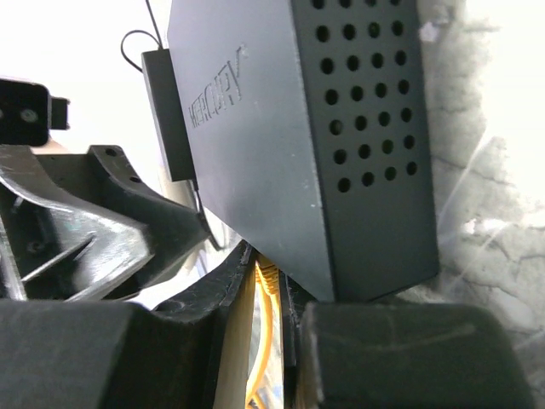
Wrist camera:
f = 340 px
depth order pixel (366, 353) vs pixel (43, 165) - farther ... pixel (43, 165)
closer to camera (pixel (324, 260) vs pixel (289, 288)) ... pixel (324, 260)
real distance pixel (324, 260) to pixel (146, 320) ... 33 millimetres
